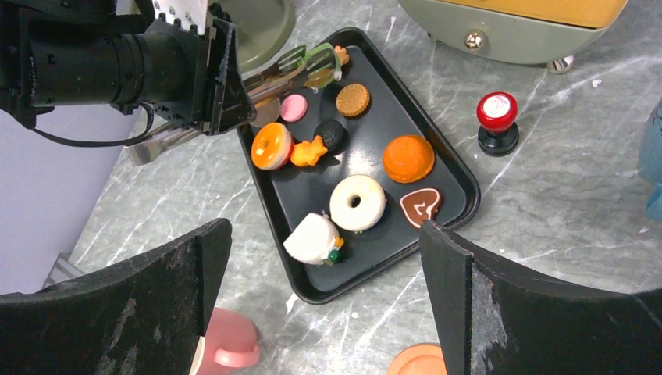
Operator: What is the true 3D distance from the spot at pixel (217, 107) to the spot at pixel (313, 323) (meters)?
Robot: 0.264 m
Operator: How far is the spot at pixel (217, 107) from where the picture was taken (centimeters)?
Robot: 30.8 cm
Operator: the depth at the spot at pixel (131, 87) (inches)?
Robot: 9.8 in
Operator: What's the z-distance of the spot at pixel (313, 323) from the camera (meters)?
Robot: 0.400 m
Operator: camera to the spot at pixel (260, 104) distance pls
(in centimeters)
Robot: 40.0 cm
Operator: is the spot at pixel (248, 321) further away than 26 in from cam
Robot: no
